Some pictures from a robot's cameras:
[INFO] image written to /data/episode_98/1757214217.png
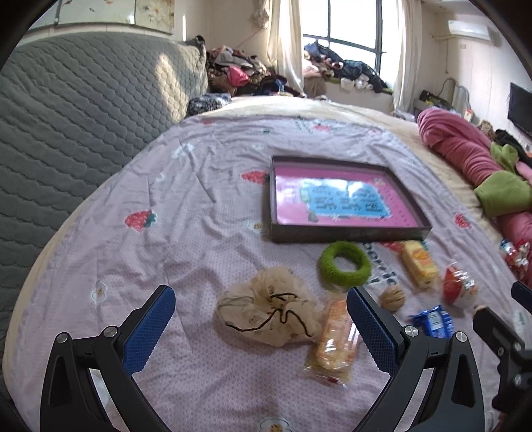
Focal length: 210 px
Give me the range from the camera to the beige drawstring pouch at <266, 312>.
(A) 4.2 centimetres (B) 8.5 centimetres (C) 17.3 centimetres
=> (C) 17.3 centimetres
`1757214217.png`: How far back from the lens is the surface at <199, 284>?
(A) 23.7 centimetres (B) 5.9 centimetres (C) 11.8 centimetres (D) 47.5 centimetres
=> (A) 23.7 centimetres
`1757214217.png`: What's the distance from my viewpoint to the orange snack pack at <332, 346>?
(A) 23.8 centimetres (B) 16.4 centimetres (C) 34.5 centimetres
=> (B) 16.4 centimetres
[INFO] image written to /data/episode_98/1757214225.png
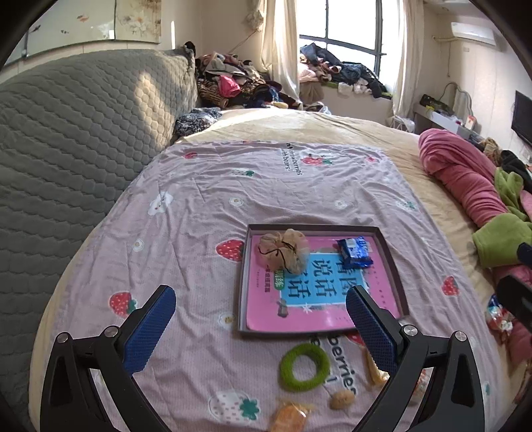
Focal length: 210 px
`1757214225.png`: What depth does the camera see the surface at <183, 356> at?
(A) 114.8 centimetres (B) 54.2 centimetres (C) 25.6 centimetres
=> (C) 25.6 centimetres
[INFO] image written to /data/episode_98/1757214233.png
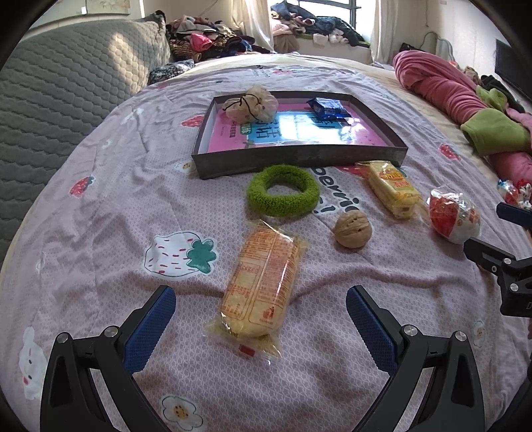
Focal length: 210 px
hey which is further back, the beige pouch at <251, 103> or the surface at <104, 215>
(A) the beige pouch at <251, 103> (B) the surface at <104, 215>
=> (A) the beige pouch at <251, 103>
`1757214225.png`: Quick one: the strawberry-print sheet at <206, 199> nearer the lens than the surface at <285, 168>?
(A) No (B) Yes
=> (B) Yes
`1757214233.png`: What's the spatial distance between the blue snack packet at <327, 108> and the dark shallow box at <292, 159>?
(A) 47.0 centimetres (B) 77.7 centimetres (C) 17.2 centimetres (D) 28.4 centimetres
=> (C) 17.2 centimetres
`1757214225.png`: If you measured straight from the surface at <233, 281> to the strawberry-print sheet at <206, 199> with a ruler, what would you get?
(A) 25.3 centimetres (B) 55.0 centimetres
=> (A) 25.3 centimetres
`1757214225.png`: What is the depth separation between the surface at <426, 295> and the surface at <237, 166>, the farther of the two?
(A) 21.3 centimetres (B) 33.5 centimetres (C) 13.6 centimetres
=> (B) 33.5 centimetres
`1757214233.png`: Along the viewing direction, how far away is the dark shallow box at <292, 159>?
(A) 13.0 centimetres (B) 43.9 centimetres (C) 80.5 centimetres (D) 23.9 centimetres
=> (D) 23.9 centimetres
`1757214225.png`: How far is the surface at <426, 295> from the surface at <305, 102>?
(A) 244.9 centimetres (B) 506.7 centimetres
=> (A) 244.9 centimetres
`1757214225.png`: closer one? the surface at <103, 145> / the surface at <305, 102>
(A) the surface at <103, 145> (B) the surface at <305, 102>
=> (A) the surface at <103, 145>
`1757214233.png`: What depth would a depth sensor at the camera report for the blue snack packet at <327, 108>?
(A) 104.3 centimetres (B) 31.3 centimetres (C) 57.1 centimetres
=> (B) 31.3 centimetres
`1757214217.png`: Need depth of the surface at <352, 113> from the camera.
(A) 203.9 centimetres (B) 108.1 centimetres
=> (B) 108.1 centimetres
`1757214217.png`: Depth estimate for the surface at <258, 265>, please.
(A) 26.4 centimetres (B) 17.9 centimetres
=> (A) 26.4 centimetres
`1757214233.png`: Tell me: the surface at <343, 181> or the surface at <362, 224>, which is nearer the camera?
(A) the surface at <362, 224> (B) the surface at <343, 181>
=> (A) the surface at <362, 224>
